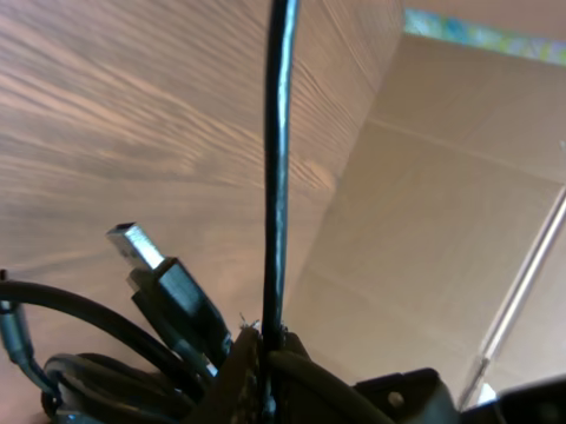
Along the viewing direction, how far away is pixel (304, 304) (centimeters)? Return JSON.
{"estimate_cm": 94.1}
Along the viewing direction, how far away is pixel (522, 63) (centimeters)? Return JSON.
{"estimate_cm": 78.4}
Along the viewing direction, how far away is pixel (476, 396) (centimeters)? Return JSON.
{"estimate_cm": 79.1}
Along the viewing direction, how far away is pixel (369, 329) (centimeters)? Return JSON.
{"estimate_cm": 87.9}
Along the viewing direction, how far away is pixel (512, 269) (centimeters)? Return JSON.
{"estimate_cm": 77.5}
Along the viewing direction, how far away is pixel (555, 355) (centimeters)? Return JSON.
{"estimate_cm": 74.2}
